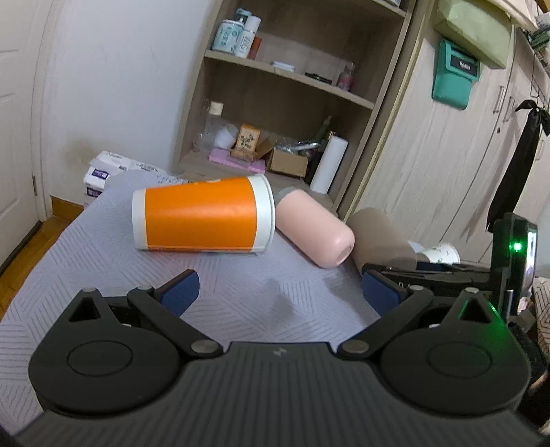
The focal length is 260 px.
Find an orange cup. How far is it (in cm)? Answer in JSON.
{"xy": [202, 216], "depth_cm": 23.0}
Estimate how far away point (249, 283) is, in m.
0.254
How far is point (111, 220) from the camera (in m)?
0.254
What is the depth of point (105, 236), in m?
0.229
